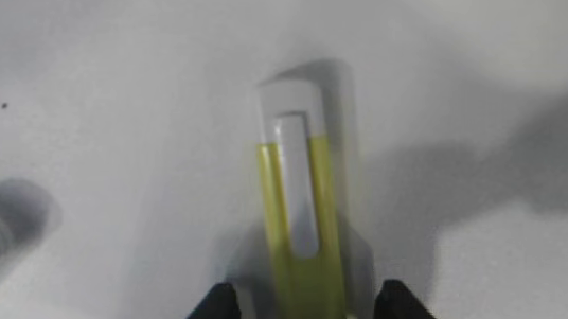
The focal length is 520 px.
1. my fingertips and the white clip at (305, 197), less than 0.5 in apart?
No.
